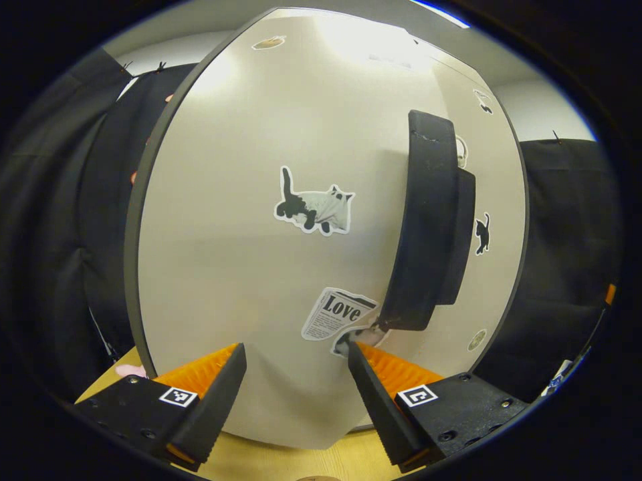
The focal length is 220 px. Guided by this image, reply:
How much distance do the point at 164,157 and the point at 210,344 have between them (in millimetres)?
176

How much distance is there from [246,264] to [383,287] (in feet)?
0.32

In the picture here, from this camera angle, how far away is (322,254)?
139 millimetres

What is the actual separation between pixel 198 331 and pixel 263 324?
0.06 meters

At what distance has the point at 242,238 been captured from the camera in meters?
0.14

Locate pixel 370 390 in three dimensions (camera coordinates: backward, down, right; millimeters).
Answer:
(-83, 88, 28)

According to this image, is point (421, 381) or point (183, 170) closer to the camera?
point (421, 381)

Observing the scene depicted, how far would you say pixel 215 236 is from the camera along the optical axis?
13.4cm

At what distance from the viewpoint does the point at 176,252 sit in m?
0.13

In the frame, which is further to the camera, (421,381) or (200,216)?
(200,216)

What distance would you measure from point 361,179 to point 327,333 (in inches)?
4.97

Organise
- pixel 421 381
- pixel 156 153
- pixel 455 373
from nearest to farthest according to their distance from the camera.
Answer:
pixel 421 381
pixel 156 153
pixel 455 373

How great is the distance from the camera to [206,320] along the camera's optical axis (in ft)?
0.45

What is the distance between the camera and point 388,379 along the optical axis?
8.5cm

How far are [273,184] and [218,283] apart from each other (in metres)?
0.09

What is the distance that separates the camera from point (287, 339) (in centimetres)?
14.2

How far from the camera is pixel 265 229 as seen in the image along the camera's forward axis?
0.14 metres

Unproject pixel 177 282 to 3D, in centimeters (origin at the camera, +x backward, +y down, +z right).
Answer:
(-13.3, 3.6, -10.8)

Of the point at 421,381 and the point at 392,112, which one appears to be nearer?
the point at 421,381

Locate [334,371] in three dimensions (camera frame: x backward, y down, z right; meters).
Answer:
(-0.146, 0.122, 0.014)

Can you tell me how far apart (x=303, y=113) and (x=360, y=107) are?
0.04m

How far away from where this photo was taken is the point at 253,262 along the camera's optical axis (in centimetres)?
13.7

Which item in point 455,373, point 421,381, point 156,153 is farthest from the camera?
point 455,373
